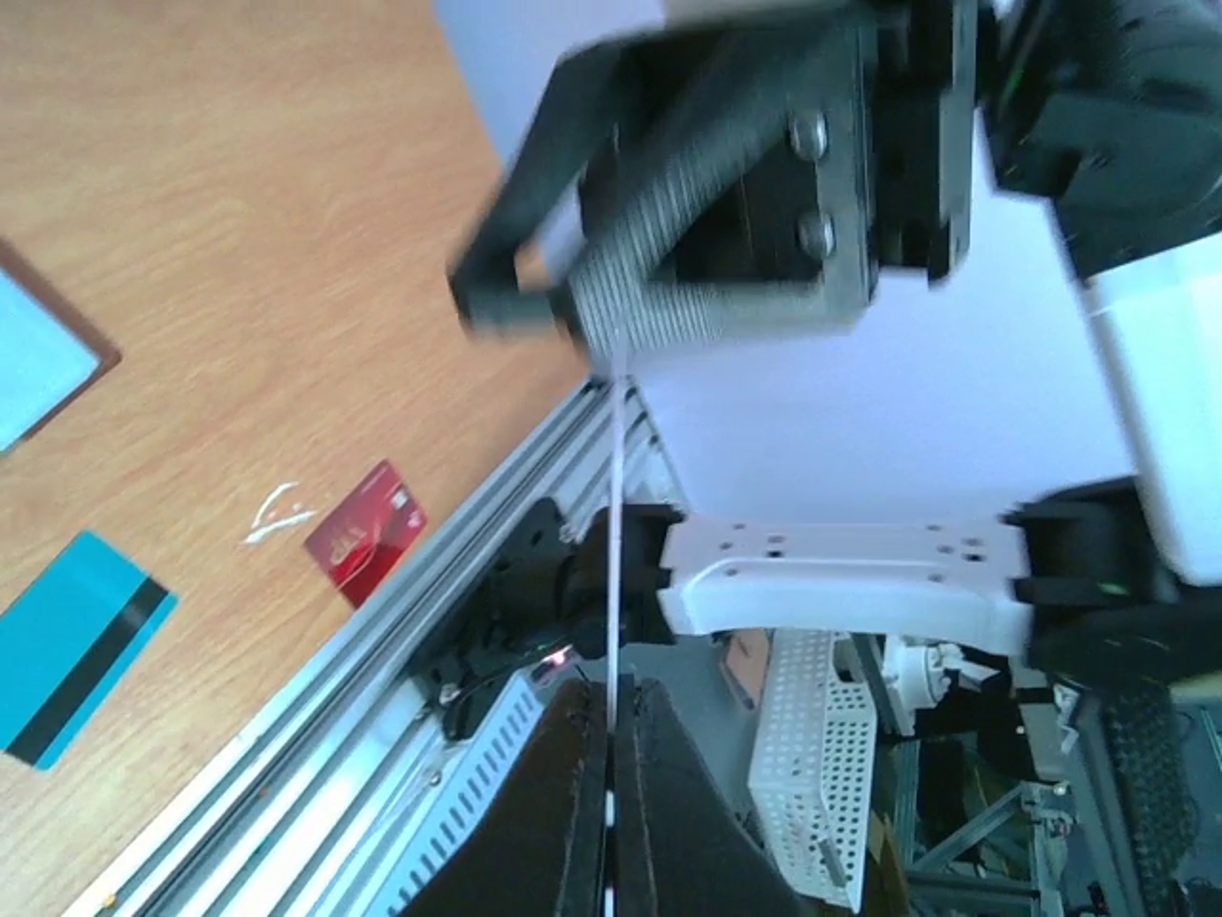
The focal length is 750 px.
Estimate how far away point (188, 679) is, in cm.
35.2
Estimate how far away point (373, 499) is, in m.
0.468
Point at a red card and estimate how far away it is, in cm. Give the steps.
Location: (358, 543)
Opposite edges: (341, 505), (397, 560)
Apparent span = sqrt((397 - 341)^2 + (560 - 505)^2) = 78 px
True span ≈ 5.1 cm
Depth = focal length * true span / apparent span = 750 * 5.1 / 78 = 49.0 cm
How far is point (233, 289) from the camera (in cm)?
41.0
